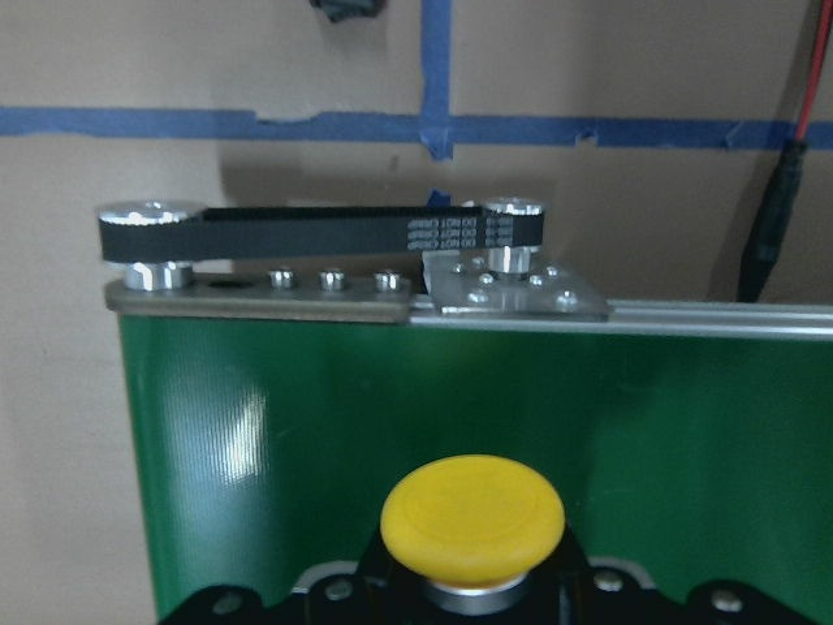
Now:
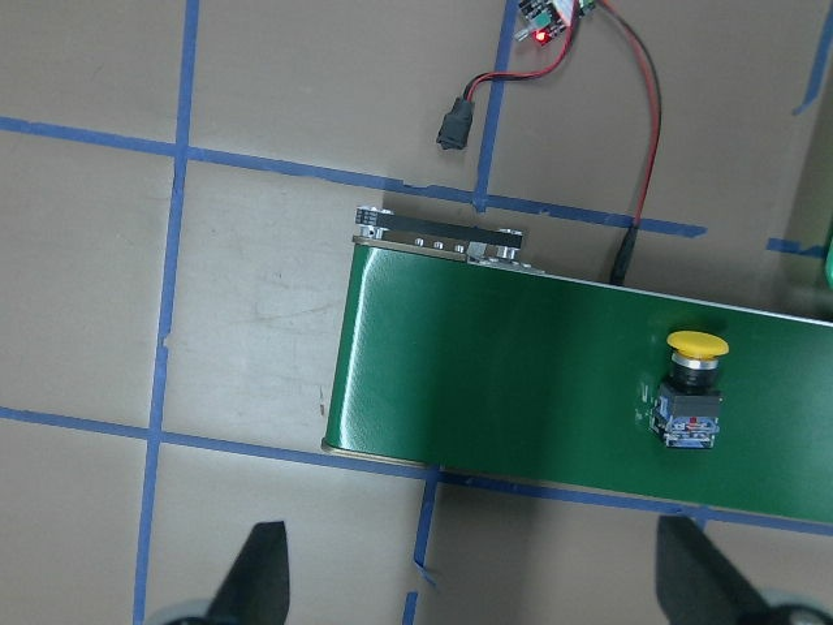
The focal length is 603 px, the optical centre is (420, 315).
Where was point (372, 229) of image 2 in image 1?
[148, 272]
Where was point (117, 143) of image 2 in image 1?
out of view
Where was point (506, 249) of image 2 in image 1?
[510, 252]
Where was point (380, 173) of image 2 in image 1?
[200, 102]
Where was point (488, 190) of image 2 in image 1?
[453, 107]
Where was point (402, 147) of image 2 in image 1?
[237, 31]
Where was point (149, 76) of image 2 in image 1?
out of view
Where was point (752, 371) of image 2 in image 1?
out of view
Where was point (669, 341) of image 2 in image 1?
out of view
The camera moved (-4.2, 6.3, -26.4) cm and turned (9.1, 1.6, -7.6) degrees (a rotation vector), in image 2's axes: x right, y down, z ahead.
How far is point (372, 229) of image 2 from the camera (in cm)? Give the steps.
In image 1: (148, 272)
Lens distortion: small
Corrected for the turn = (148, 272) rotated by (-9.1, -1.6, 7.6) degrees = (130, 331)
Disparity in x = 130 - 372 = -242 px
Pixels from centre = 130 - 420 = -290 px
Depth = (focal length · move right - pixels from centre · move ahead) / disparity = (603 · (-4.2) - (-290) · (-26.4)) / (-242) = (-2532.6 - 7656) / (-242) = -10188.6 / (-242) = 42.1 cm
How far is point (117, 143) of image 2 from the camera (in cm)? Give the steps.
In image 1: out of view, so can't triangulate
Depth by eye ≈ 47.4 cm
